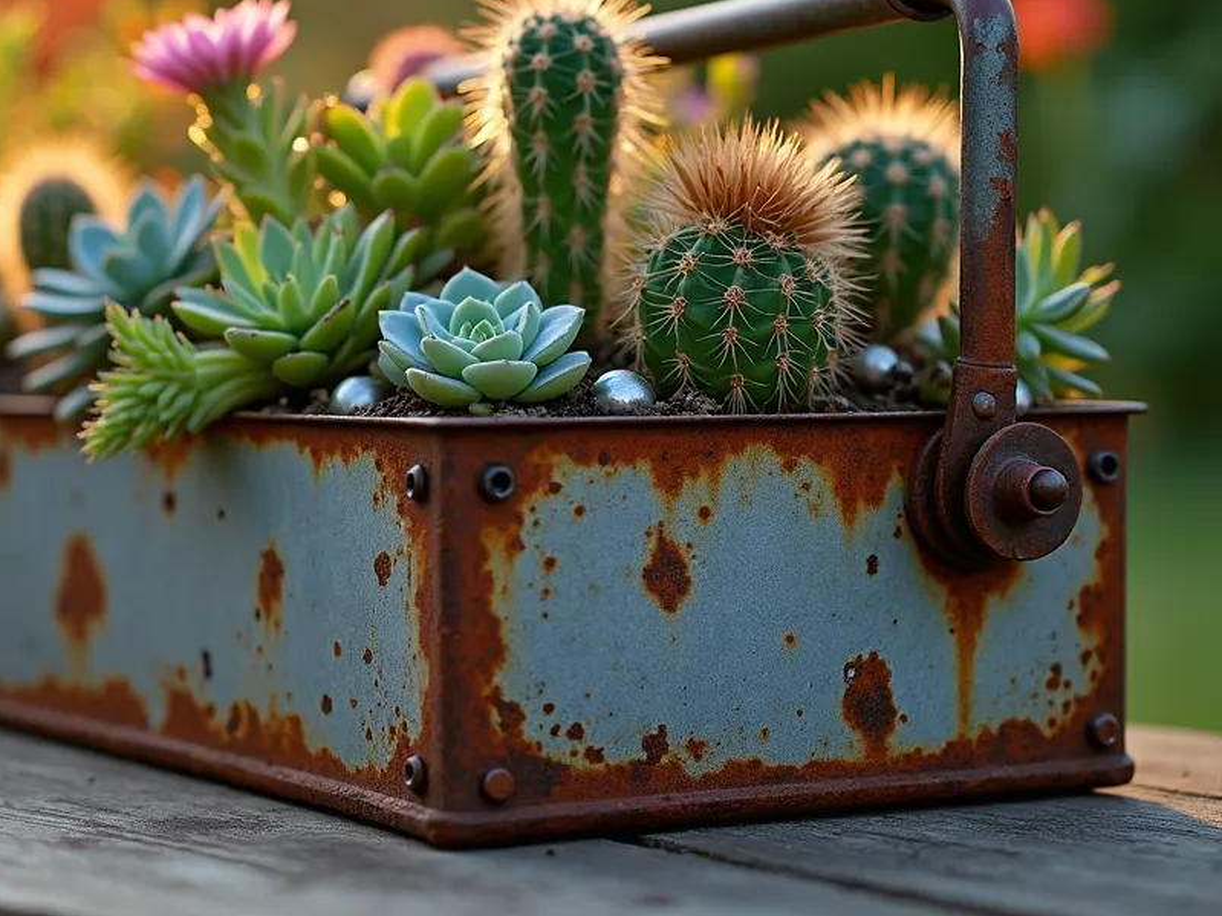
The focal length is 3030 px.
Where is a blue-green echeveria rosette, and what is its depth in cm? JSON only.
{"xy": [482, 344], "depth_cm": 75.5}
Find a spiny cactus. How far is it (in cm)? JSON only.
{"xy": [559, 123], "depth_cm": 83.7}
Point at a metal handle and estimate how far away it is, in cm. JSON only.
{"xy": [979, 219], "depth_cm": 77.7}
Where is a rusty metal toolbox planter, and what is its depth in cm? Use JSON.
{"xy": [516, 568], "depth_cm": 74.0}
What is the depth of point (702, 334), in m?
0.789
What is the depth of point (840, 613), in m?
0.781
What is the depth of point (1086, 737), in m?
0.823
